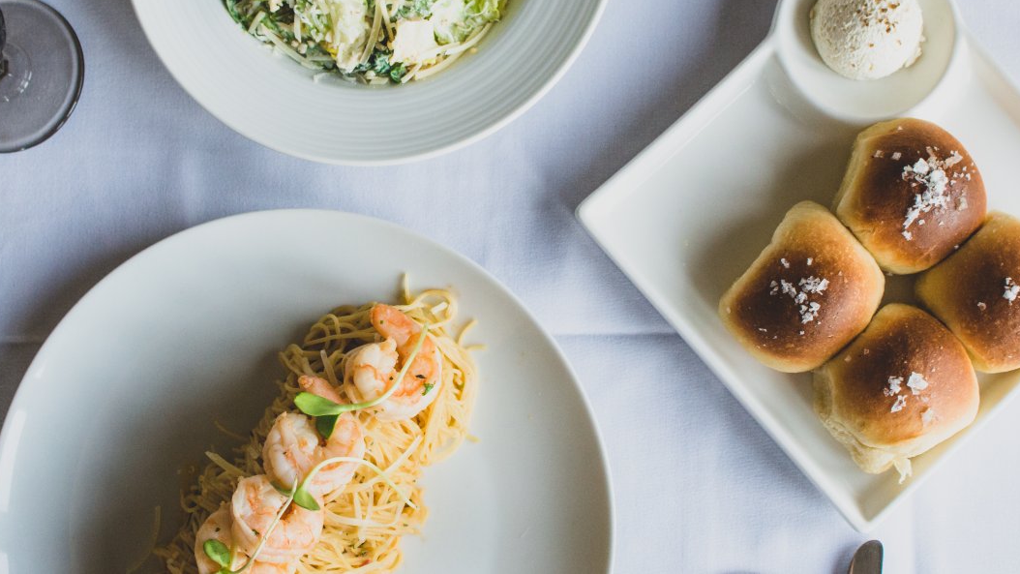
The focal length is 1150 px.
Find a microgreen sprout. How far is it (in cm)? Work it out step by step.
Pixel: (308, 497)
Edges: (274, 488), (393, 481)
Apparent size = √((393 - 274)² + (488 - 481)²) = 119 px
Physical size ≈ 4.7 cm
Distance from the camera = focal length · physical size / apparent size = 1150 · 4.7 / 119 = 45.4 cm
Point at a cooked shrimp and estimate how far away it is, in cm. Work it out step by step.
Pixel: (312, 447)
Edges: (288, 487), (339, 395)
Apparent size = √((339 - 288)² + (487 - 395)²) = 105 px
Physical size ≈ 4.3 cm
Distance from the camera = focal length · physical size / apparent size = 1150 · 4.3 / 105 = 47.1 cm
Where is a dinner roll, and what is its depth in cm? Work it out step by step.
Pixel: (803, 291)
Edges: (756, 357), (849, 231)
Apparent size = √((849 - 756)² + (357 - 231)²) = 157 px
Physical size ≈ 6.9 cm
Distance from the camera = focal length · physical size / apparent size = 1150 · 6.9 / 157 = 50.5 cm
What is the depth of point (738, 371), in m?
0.530
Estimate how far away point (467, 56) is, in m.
0.485
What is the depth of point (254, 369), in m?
0.526
